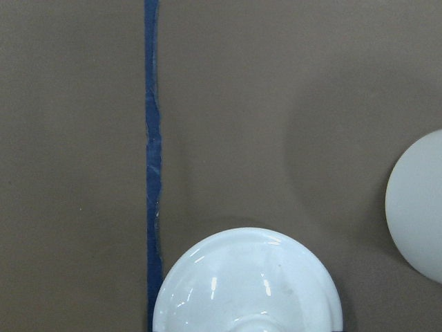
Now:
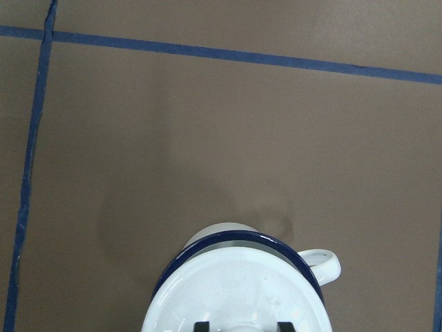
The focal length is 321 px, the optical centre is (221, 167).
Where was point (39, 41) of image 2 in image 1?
out of view
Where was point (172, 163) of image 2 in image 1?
[355, 54]
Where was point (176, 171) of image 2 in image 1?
[362, 64]
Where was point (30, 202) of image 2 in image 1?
[161, 132]
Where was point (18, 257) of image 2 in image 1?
[156, 215]
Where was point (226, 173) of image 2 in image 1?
[432, 61]
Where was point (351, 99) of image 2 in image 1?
out of view
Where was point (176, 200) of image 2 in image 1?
[369, 105]
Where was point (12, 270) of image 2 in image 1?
[150, 235]
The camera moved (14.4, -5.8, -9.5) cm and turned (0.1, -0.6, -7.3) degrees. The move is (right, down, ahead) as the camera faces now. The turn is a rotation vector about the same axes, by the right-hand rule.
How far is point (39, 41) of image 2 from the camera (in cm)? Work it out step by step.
Same point in image 1: out of view, so can't triangulate
Depth ≈ 30.2 cm
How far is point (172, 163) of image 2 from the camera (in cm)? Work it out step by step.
Same point in image 1: (355, 54)
Lens distortion: small
With the camera's turn undone = (355, 54) rotated by (-0.1, 0.6, 7.3) degrees = (372, 72)
Shift in x = 372 - 172 = 200 px
Pixels from centre = 372 - 221 = 151 px
Depth = (focal length × move right - pixels from centre × move ahead) / shift = (321 × 14.4 - 151 × (-9.5)) / 200 = (4622.4 - (-1434.5)) / 200 = 6056.9 / 200 = 30.3 cm
